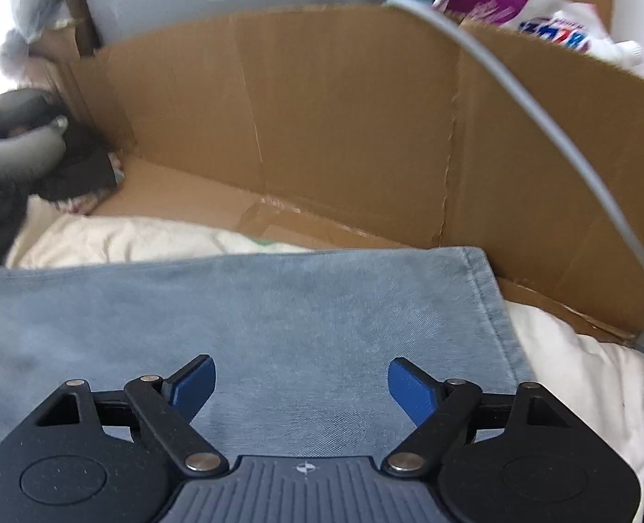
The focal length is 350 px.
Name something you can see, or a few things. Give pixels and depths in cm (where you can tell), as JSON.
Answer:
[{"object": "grey cable", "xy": [543, 119]}, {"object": "brown cardboard wall", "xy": [357, 142], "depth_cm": 29.8}, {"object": "trousers", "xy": [264, 309], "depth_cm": 27.9}]

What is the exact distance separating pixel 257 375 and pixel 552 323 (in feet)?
0.773

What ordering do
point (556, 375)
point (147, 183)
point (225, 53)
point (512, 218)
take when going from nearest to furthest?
point (556, 375)
point (512, 218)
point (225, 53)
point (147, 183)

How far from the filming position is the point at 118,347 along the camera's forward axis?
0.265 meters

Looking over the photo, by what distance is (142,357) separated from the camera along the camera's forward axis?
257 mm

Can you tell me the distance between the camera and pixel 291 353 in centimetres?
25.1

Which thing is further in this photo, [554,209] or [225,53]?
[225,53]

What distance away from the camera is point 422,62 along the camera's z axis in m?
0.211

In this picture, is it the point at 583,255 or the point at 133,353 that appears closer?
the point at 583,255

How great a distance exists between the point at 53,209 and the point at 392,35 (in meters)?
0.502

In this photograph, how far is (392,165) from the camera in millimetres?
293

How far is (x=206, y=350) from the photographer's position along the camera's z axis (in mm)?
259

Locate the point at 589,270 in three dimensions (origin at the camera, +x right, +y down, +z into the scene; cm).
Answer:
(22.0, 0.3, 22.2)

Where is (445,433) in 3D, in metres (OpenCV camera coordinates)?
(0.027, 0.036, 0.064)

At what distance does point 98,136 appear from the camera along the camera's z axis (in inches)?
20.95

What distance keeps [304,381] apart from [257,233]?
19.9 centimetres

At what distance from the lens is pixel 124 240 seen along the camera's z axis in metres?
0.361

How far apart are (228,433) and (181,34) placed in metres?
0.408
